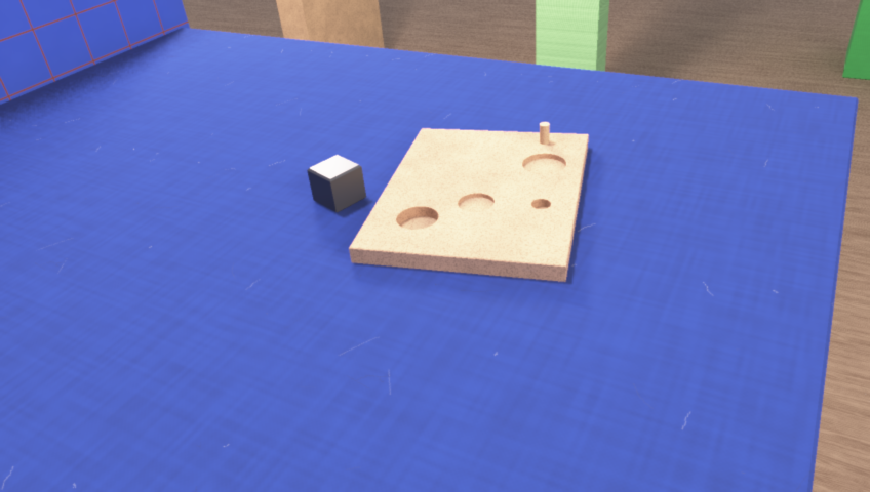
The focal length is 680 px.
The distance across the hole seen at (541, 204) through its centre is 1.3 cm.
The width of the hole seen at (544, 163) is 3.2 cm.
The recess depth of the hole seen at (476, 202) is 0.3 cm.
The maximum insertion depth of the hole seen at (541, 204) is 0.6 cm.
